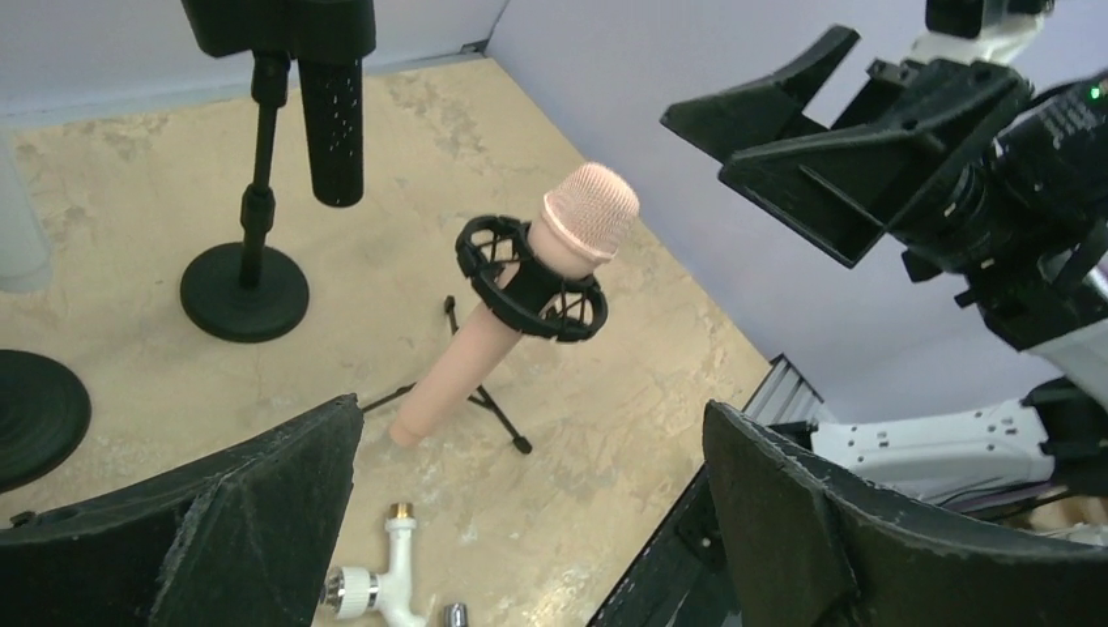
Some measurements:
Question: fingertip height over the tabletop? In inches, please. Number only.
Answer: 16.0

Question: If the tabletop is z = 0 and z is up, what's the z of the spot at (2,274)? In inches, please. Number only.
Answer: 8.5

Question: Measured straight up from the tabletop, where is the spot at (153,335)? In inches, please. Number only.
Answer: 0.0

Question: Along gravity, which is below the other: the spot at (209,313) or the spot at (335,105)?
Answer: spot at (209,313)

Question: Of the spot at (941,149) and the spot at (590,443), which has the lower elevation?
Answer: spot at (590,443)

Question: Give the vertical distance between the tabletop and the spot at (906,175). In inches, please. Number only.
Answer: 17.8

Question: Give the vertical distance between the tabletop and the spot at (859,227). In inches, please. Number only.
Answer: 16.7

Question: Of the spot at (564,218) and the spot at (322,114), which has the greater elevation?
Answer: spot at (564,218)

